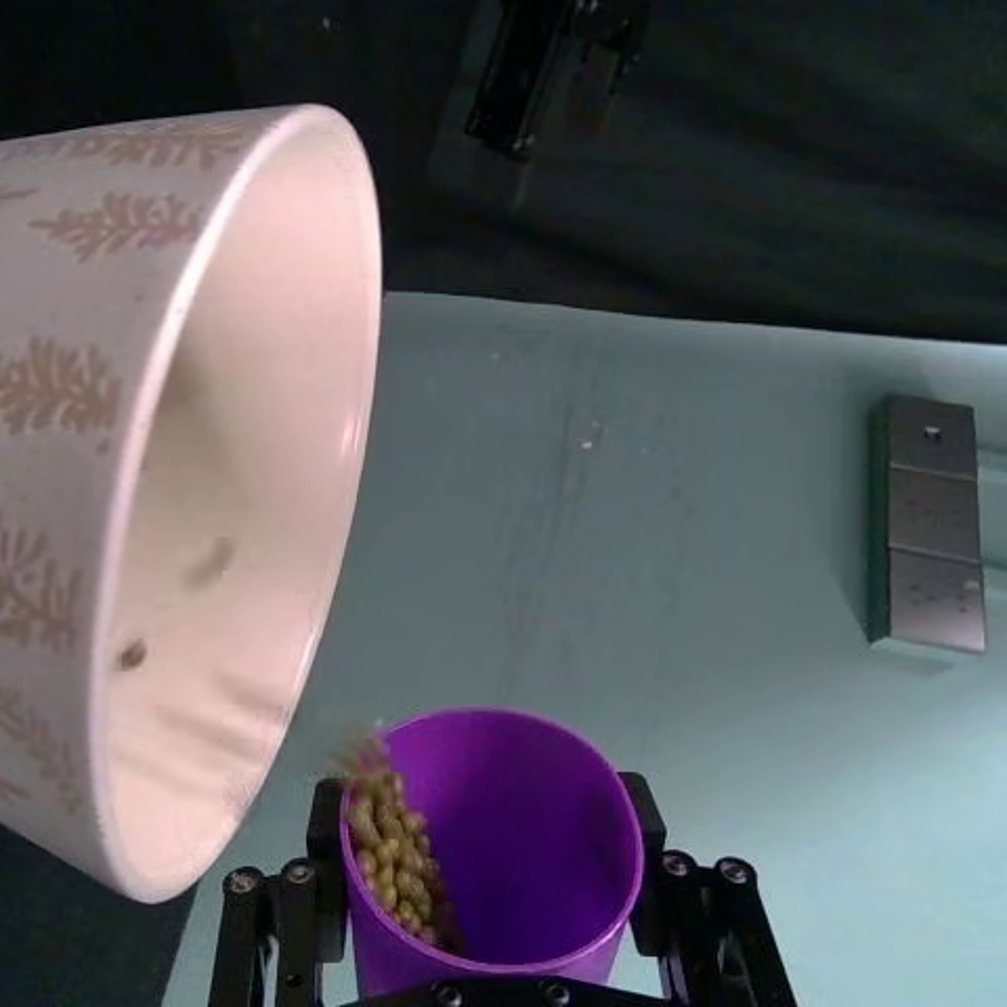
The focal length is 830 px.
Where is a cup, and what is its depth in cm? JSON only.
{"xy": [61, 368], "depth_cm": 9.2}
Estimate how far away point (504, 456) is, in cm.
84.6
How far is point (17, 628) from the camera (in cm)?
9.2
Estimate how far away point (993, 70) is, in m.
0.669
